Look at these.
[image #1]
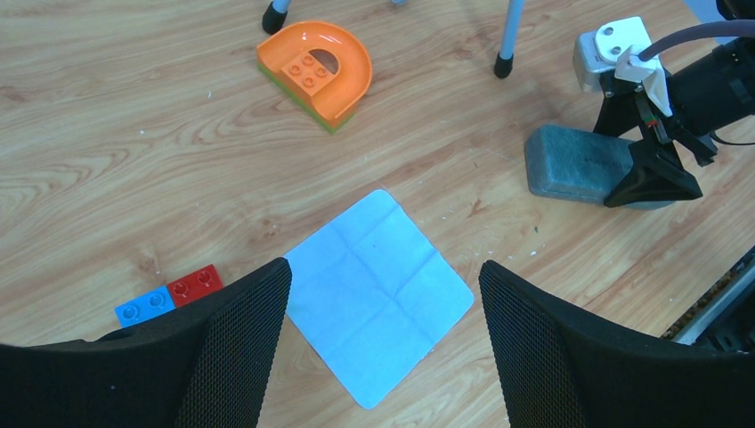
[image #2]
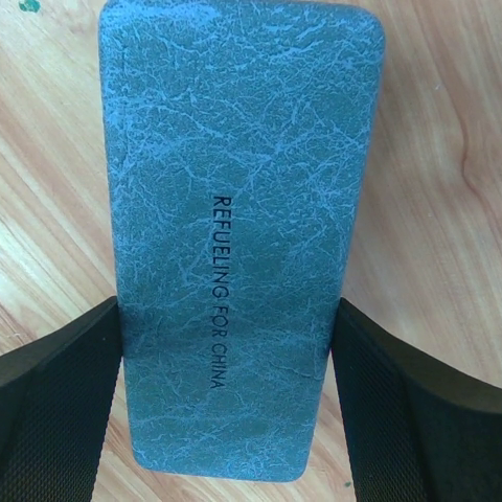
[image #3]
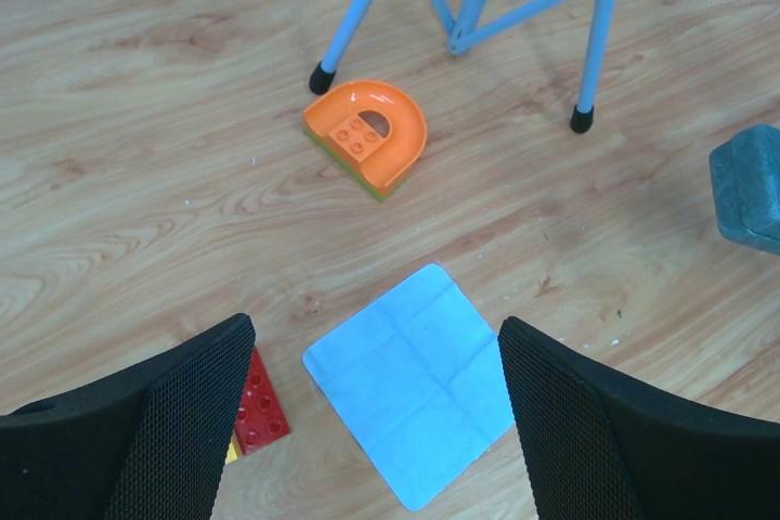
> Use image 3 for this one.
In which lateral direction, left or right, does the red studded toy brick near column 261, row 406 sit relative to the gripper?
left
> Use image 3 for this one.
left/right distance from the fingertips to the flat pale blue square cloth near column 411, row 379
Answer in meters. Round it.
0.03 right
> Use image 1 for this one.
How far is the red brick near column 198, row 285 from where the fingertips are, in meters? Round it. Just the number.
0.17
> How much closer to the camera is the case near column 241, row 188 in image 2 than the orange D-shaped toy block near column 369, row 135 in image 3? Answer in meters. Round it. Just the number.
0.27
